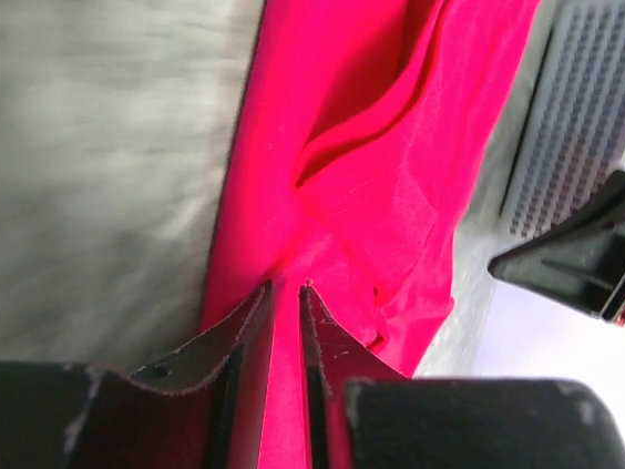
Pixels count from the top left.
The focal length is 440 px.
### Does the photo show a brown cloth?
Nope.

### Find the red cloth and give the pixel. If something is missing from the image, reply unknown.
(391, 162)

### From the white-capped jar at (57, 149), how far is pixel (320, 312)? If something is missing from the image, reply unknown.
unknown

